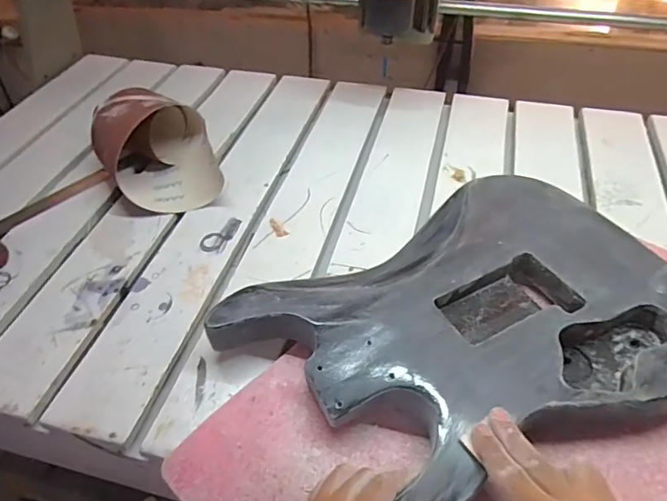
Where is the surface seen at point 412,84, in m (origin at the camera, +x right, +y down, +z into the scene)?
(0.159, -0.335, 0.987)

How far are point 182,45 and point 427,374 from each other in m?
1.040

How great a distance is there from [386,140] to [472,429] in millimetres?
489

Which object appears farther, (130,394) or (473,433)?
(130,394)

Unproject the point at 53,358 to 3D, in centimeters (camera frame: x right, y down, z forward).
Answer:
(-28.4, 11.0, 48.6)

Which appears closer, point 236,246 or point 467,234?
point 467,234

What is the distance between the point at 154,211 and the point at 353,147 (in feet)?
0.992

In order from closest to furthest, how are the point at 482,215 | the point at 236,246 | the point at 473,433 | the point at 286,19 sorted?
1. the point at 473,433
2. the point at 482,215
3. the point at 236,246
4. the point at 286,19

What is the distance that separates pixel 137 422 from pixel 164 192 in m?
0.326

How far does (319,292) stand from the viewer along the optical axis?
1.543 ft

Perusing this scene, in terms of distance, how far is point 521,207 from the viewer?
54.5 centimetres

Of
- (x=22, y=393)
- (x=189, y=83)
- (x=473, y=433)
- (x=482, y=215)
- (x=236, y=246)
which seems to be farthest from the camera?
(x=189, y=83)

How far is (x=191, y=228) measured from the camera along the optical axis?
2.022 ft

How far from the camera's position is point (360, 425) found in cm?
42.1

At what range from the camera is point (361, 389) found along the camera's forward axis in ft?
1.330

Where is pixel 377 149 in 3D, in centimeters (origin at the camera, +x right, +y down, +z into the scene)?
(6.6, -15.1, 73.2)

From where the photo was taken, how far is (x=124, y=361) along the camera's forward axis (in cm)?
48.2

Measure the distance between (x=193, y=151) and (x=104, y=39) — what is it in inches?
22.76

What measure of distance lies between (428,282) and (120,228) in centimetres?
40.1

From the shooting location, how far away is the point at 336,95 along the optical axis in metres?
0.846

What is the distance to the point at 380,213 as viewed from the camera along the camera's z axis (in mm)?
633

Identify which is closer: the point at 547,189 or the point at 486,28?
the point at 547,189

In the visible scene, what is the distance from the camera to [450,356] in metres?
0.415
